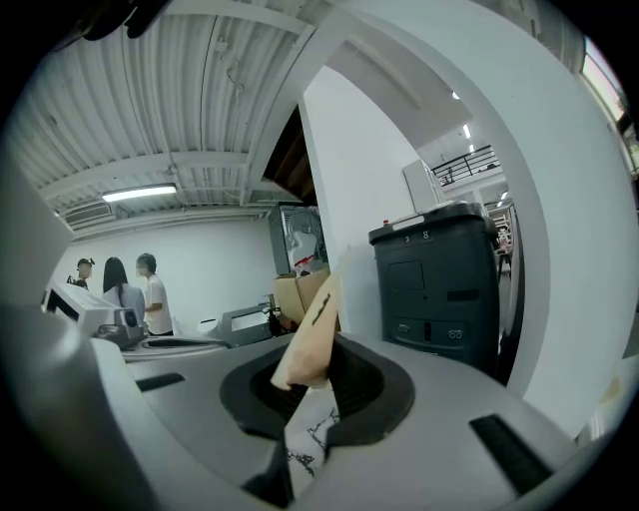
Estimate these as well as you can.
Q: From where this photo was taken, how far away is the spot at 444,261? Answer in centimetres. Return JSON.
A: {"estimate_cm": 46.5}
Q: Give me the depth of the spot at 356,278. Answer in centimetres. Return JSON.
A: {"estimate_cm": 89.3}
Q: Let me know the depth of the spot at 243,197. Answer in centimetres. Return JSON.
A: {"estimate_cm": 237.5}
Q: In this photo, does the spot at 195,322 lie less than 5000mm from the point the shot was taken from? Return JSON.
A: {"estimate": true}
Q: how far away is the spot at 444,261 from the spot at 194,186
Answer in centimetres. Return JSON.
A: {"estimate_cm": 321.2}
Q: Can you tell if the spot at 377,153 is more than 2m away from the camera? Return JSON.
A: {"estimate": false}
